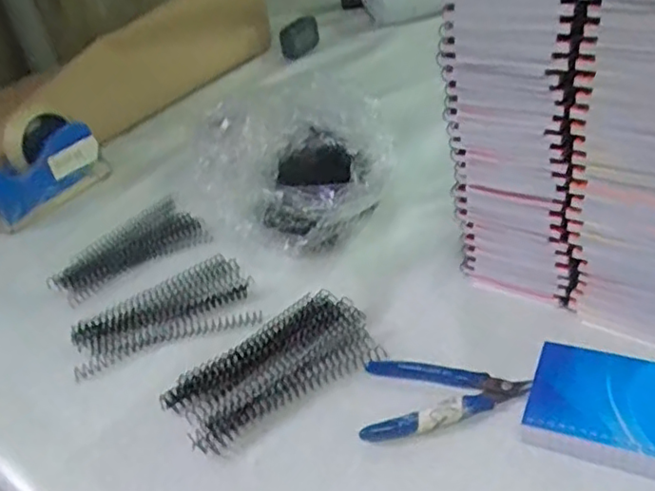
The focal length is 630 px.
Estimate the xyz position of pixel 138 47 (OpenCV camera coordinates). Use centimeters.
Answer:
(-30.1, -31.6, 99.9)

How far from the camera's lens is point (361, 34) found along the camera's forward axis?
3.820 ft

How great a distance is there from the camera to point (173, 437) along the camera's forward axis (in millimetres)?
455

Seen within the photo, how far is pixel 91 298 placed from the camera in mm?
622

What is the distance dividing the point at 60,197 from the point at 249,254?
0.313 m

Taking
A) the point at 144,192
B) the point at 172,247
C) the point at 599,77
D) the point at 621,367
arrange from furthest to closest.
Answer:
1. the point at 144,192
2. the point at 172,247
3. the point at 621,367
4. the point at 599,77

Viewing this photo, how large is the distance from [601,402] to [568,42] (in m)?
0.232

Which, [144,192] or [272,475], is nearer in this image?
[272,475]

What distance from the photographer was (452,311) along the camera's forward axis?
548mm

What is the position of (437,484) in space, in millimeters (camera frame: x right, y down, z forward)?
(71, 153, 400)

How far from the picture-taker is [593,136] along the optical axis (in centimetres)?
41.1

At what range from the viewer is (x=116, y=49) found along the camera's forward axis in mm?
959

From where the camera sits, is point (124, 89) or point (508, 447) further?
point (124, 89)

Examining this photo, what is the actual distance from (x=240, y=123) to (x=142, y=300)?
197 millimetres

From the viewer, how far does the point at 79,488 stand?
0.441 metres

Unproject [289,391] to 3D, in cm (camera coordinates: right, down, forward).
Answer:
(-2.9, 11.2, 48.0)

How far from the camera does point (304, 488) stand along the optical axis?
41.0 centimetres

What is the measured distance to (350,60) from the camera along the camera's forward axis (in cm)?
106.9

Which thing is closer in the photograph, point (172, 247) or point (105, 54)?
point (172, 247)

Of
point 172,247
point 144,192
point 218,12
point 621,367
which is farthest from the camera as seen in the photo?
point 218,12

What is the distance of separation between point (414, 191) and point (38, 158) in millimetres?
464

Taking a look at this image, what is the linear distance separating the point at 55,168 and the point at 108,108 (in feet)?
0.680

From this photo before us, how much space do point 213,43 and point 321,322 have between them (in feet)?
2.519
